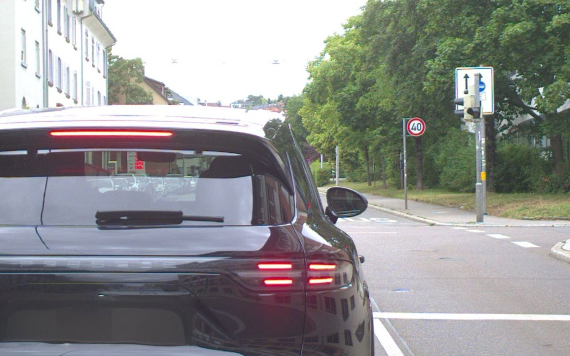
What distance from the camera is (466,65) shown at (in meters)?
43.8

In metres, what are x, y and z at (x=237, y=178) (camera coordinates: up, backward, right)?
(0.00, -5.41, -0.17)

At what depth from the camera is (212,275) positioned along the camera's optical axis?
17.5 feet

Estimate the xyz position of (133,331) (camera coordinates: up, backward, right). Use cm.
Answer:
(-52, -530, -51)

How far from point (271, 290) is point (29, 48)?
211 feet

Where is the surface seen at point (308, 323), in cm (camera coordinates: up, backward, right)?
(-51, -549, 8)

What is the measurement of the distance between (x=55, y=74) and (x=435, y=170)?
1901 centimetres

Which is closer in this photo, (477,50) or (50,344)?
(50,344)

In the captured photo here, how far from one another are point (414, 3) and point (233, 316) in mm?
50832

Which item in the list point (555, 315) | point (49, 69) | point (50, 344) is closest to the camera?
point (50, 344)

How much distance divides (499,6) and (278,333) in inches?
1632

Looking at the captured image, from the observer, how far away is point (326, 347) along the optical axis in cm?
534

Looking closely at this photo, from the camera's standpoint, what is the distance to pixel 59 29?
255 ft

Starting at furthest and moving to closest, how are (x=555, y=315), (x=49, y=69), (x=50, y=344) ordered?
1. (x=49, y=69)
2. (x=555, y=315)
3. (x=50, y=344)

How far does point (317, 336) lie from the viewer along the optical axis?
5414 mm

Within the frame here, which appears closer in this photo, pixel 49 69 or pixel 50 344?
pixel 50 344

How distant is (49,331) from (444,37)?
154 ft

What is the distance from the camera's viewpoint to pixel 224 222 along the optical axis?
5.49 metres

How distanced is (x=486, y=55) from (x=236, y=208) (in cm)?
3863

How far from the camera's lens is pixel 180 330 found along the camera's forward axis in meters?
5.30

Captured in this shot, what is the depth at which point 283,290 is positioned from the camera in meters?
5.43

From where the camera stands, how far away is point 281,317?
17.7ft

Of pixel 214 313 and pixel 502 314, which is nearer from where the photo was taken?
pixel 214 313
